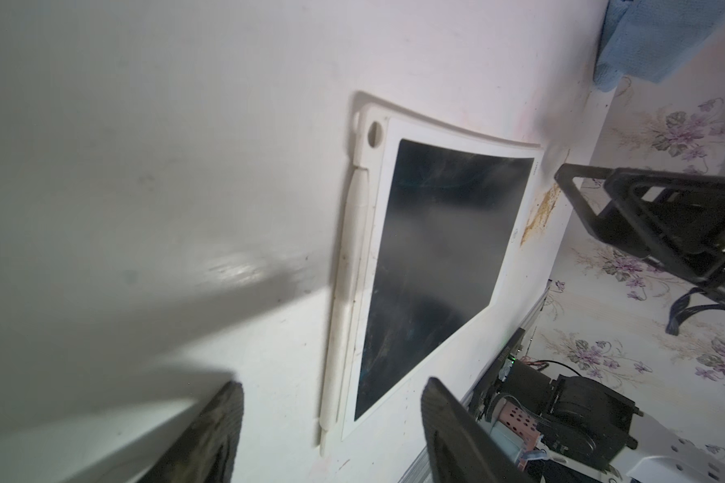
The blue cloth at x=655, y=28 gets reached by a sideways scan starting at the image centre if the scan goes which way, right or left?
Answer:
right
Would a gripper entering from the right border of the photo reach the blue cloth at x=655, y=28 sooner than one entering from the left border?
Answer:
yes
